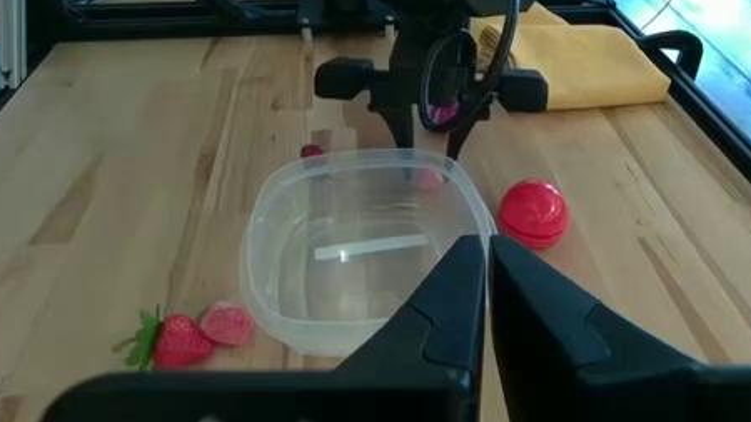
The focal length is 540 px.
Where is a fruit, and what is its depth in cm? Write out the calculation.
Pixel: (226, 322)
Edge pixels: (203, 312), (250, 335)
Size in pixels = sqrt((250 - 203)^2 + (335 - 312)^2) = 52 px
Real size: about 3.5 cm
Distance from the camera = focal length * real size / size in pixels = 540 * 3.5 / 52 = 36.3 cm
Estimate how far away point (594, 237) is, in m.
0.448
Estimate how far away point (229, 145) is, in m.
0.524
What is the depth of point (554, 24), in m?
0.697
